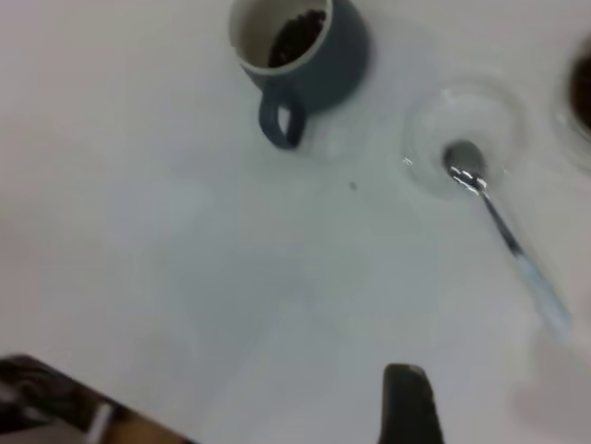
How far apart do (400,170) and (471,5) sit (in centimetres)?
12.9

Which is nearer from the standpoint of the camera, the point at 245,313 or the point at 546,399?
the point at 546,399

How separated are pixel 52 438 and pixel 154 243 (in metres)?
0.964

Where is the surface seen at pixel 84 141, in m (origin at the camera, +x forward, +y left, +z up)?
(0.589, 0.194, 0.074)

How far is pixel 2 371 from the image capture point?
1.354m

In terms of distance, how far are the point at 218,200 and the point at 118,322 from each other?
0.464 feet

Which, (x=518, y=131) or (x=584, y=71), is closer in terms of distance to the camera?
(x=584, y=71)

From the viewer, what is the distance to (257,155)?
0.521 m

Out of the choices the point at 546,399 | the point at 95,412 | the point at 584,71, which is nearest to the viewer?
the point at 584,71

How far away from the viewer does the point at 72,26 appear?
0.611 meters

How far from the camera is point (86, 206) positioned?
0.579m

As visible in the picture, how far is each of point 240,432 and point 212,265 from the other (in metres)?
0.135

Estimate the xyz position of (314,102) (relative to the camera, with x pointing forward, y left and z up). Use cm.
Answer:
(46.8, -1.4, 8.8)

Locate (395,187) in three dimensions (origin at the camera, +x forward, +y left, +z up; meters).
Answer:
(0.476, -0.075, 0.026)

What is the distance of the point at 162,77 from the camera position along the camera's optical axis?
1.853 feet

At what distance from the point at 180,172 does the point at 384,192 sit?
0.596ft

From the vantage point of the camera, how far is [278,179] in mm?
511

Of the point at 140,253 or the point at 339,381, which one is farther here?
the point at 140,253

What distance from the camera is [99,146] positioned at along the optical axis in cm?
58.2

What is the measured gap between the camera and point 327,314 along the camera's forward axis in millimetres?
485

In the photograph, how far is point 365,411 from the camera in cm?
46.7

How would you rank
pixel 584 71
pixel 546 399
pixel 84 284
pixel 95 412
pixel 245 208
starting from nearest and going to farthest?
1. pixel 584 71
2. pixel 546 399
3. pixel 245 208
4. pixel 84 284
5. pixel 95 412

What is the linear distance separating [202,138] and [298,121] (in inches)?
3.95
